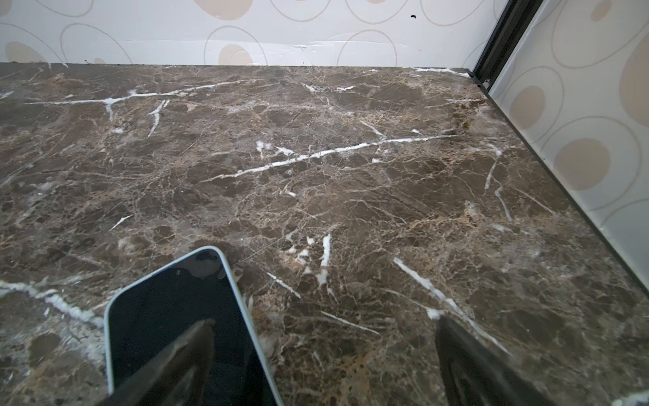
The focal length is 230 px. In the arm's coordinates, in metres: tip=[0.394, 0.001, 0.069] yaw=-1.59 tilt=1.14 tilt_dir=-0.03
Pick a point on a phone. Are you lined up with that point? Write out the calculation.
Phone: at (190, 292)
Going straight down, the gripper lands at: (320, 351)
Offset right in the image: about -0.086 m
Offset up in the image: about 0.030 m
Image right, in the arm's axes = (cos(yaw), sin(yaw)) = (cos(-1.59), sin(-1.59)) = (-0.019, -1.000)
Image up, in the arm's axes = (-sin(yaw), cos(yaw)) = (1.000, -0.019)
Move = offset right * image right + offset up * image up = -0.086 * (-0.019, -1.000) + 0.030 * (1.000, -0.019) = (0.032, 0.085) m
New position = tip + move = (0.394, 0.001) + (0.032, 0.085) = (0.426, 0.086) m
Distance to move = sqrt(0.032^2 + 0.085^2) = 0.091 m
Lined up (within 0.02 m)? 0.091 >= 0.02, so no
